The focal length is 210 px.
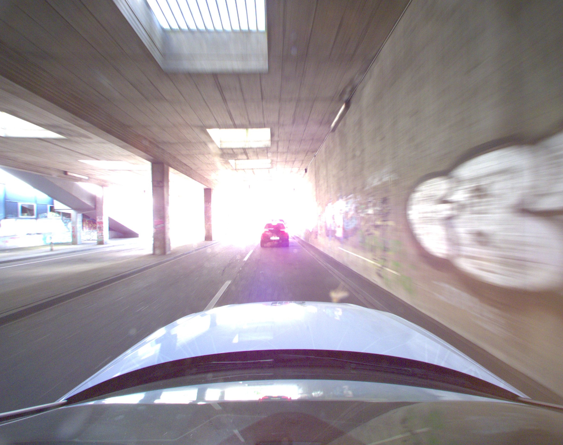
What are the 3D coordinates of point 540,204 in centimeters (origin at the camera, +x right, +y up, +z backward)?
(218, 14, -180)

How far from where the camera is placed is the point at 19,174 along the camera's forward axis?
12.2 metres

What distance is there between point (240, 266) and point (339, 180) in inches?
176

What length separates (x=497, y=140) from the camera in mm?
2100

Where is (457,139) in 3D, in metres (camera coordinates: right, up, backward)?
(2.10, 0.99, -2.57)

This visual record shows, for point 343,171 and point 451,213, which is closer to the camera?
point 451,213

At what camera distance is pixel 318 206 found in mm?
10695

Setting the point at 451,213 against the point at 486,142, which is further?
the point at 451,213

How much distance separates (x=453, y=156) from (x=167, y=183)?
10347 mm

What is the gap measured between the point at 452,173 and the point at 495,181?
547 millimetres

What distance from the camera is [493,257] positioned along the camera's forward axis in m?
2.19

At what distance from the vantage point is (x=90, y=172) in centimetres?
1355

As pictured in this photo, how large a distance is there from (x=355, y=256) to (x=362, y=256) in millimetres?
466

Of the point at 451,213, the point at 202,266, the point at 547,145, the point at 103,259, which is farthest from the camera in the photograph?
the point at 103,259

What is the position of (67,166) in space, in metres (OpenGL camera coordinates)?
(-12.41, 3.09, -11.99)

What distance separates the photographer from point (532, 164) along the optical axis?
1.82 meters

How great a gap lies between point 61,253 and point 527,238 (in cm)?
1792

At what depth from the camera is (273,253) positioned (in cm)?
1028

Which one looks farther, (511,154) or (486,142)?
(486,142)

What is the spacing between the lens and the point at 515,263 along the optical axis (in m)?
1.99

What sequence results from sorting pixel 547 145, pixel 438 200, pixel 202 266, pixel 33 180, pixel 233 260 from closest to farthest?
pixel 547 145, pixel 438 200, pixel 202 266, pixel 233 260, pixel 33 180

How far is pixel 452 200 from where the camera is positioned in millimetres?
2669

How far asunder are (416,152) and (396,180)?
0.64 metres
